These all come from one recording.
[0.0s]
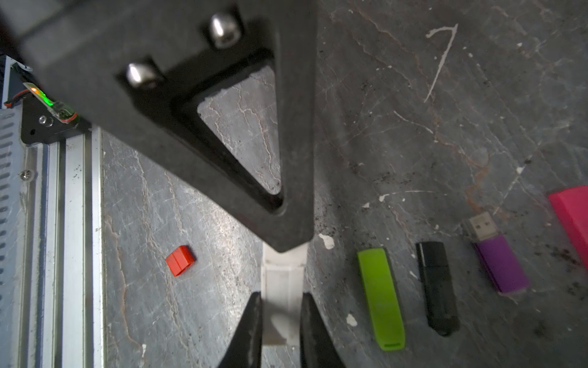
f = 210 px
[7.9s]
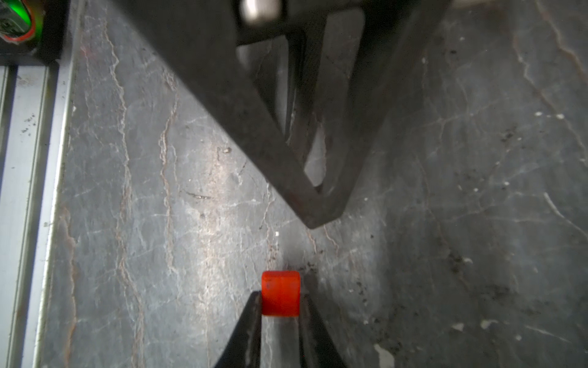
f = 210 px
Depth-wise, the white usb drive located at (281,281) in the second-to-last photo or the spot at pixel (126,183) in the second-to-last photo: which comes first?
The white usb drive located at (281,281) in the second-to-last photo.
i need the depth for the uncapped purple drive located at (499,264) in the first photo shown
13.2 centimeters.
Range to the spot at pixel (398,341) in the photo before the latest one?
13.2 centimeters.
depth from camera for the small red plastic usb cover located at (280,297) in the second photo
9.0 centimeters.
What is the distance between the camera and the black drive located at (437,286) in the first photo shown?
13.5 centimeters.
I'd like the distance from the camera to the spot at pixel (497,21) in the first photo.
16.5 centimeters.
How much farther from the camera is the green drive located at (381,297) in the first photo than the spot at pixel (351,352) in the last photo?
3.2 centimeters.
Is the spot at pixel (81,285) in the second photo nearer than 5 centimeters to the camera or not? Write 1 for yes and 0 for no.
0
